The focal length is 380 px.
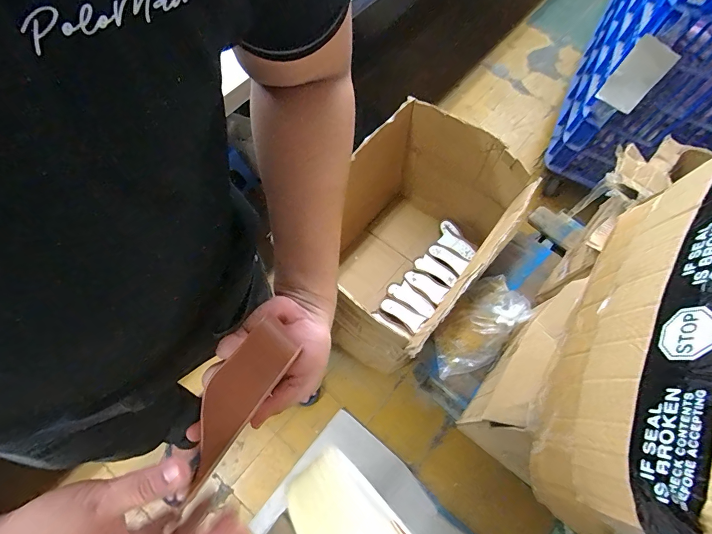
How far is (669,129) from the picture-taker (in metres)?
1.057

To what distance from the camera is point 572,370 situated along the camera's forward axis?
0.521 m

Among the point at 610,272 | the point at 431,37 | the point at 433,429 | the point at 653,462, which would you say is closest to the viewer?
the point at 653,462

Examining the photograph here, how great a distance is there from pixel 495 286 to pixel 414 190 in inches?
18.85

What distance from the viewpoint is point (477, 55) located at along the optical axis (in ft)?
4.712

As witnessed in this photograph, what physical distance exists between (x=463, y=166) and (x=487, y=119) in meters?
0.739

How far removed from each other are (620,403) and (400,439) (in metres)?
0.912

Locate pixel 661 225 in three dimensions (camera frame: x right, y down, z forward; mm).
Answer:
(400, -55, 500)

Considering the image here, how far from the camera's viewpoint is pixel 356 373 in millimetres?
1312

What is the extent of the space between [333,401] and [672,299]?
108.1cm

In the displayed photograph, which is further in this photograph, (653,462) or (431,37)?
(431,37)

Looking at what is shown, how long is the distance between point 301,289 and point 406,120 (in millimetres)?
921

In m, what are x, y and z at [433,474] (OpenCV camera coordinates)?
(0.261, 0.702, 1.292)

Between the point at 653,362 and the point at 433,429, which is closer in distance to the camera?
the point at 653,362

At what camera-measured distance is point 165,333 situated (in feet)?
1.424

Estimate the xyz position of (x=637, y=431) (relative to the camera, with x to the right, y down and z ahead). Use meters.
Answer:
(0.253, 0.148, 0.344)

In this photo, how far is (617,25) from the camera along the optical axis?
1261 millimetres

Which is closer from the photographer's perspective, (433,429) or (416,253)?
(433,429)

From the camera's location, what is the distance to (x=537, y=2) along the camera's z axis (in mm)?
1857

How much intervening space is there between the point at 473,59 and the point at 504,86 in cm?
39.2

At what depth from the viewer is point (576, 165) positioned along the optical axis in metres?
1.371

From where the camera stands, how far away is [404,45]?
1549 millimetres

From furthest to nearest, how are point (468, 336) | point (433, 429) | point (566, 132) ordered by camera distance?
1. point (566, 132)
2. point (433, 429)
3. point (468, 336)
